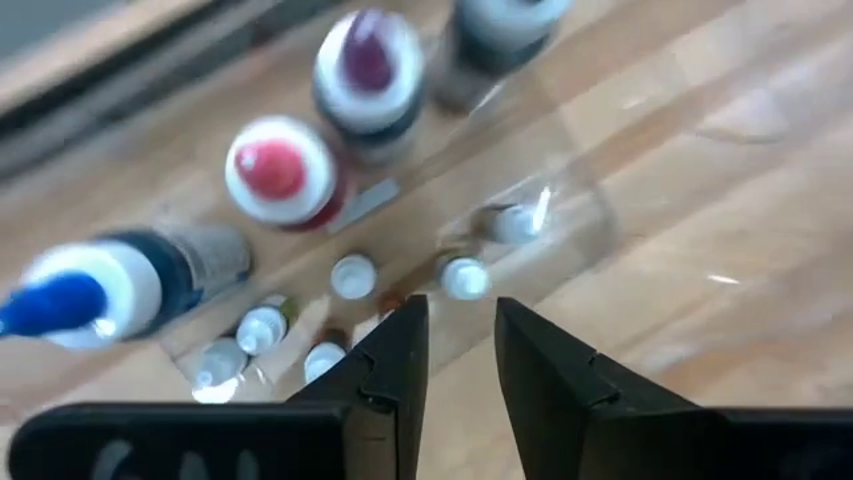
Operator: What is the depth gap between the gripper fingertips and the small bottle at (288, 182), along the approach direction only (m)?
Robot: approximately 0.011 m
Operator: What is the depth gap between the gripper fingertips and the little bottle at (111, 286), along the approach direction only (m)?
Robot: approximately 0.006 m
Operator: Relative to the gripper, is the little bottle at (111, 286) on the left?
Robot: yes
